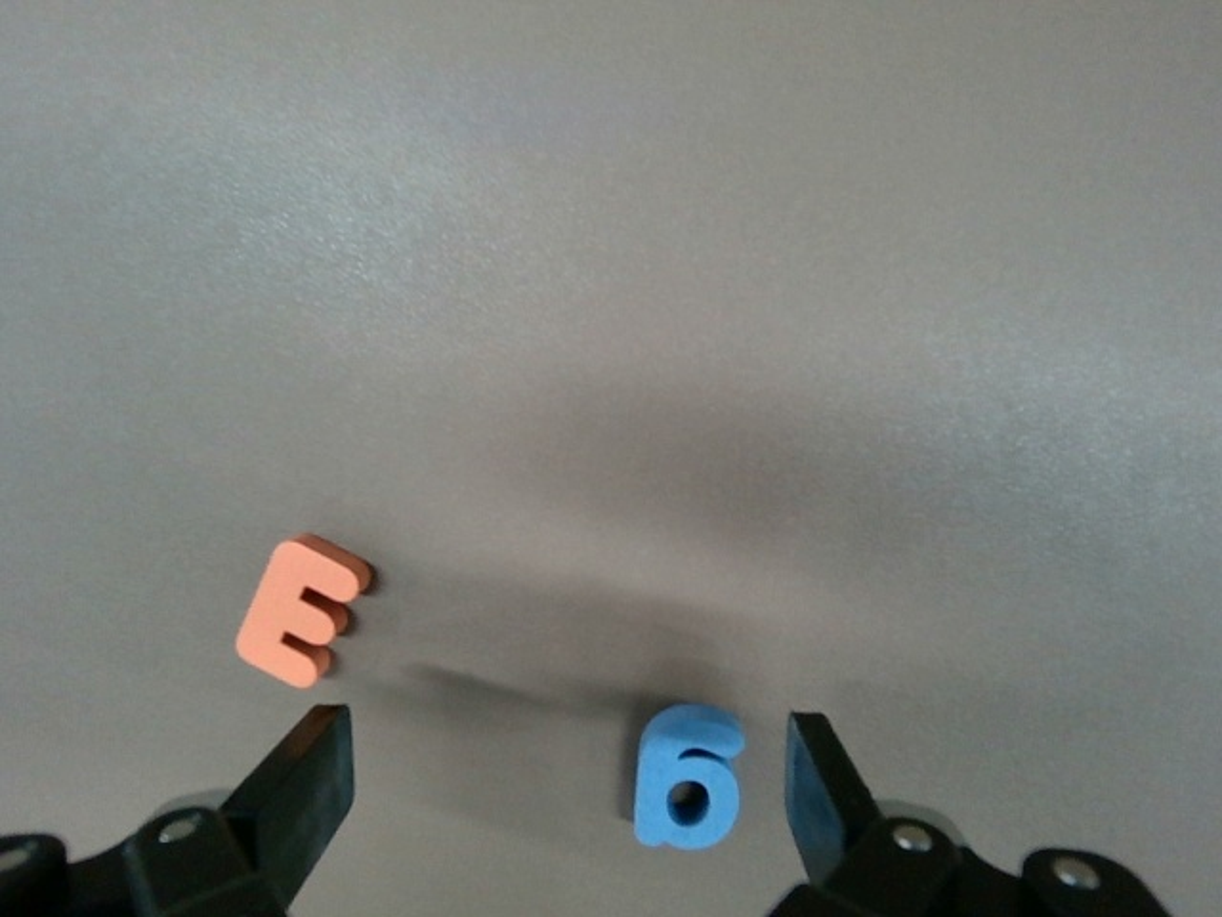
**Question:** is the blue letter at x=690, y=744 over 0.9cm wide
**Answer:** yes

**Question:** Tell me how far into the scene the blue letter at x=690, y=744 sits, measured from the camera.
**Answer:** From the viewpoint of this photo, the blue letter at x=690, y=744 is 16.7cm away.

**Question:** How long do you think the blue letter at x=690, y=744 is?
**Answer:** End to end, the blue letter at x=690, y=744 spans about 3.4cm.

